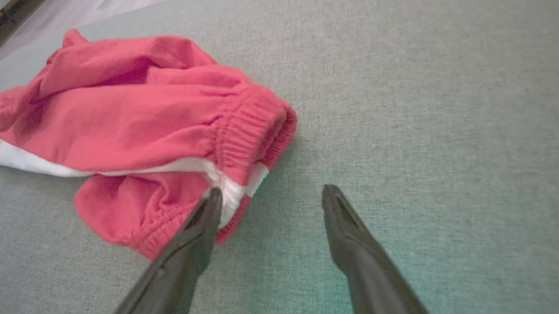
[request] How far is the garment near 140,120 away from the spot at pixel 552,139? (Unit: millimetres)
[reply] 225
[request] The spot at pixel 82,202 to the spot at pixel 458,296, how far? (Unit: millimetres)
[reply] 200
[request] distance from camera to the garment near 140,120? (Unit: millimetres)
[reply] 142
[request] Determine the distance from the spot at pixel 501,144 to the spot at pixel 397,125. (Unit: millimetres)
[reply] 55
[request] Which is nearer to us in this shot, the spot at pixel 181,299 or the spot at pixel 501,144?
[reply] spot at pixel 181,299
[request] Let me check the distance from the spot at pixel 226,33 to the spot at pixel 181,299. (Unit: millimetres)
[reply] 253
